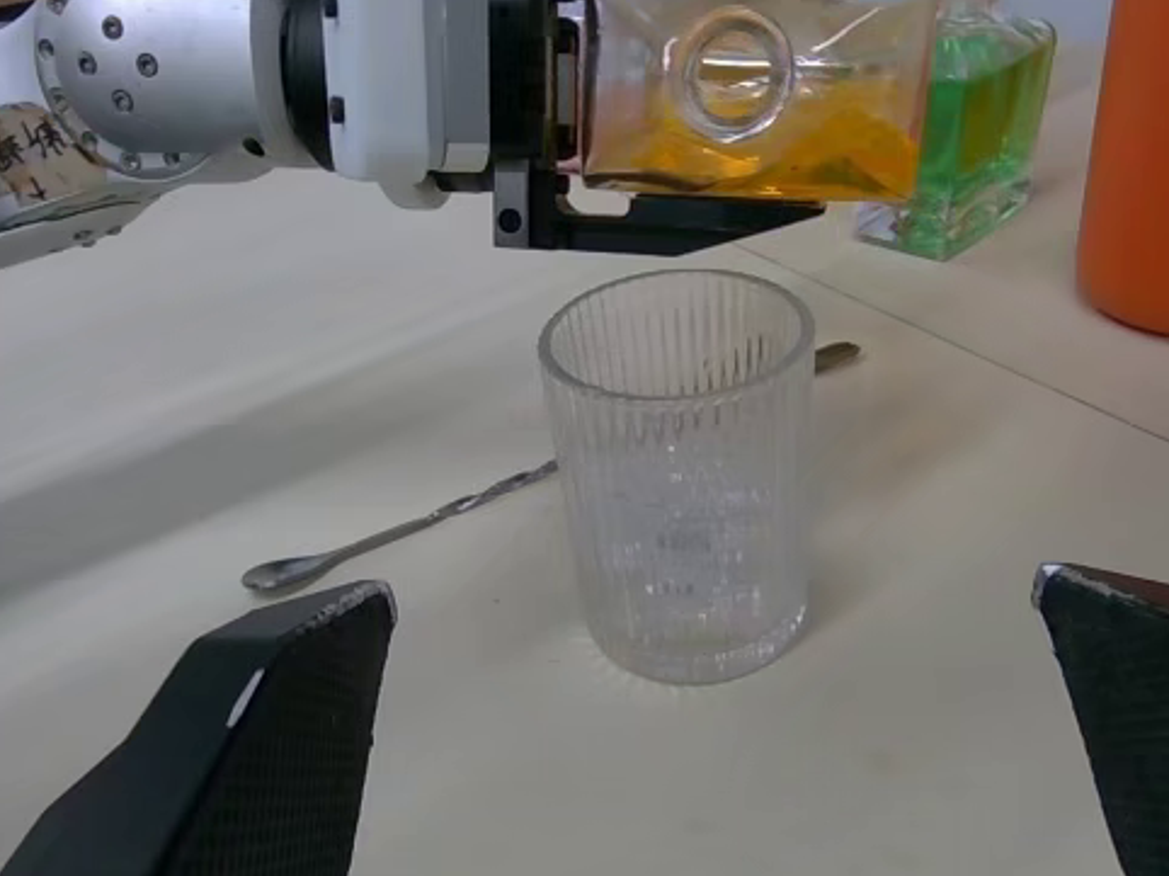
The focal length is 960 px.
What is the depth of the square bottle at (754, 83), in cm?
22.7
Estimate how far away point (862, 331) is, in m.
0.410
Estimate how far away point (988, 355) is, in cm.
38.5
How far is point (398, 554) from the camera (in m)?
0.316
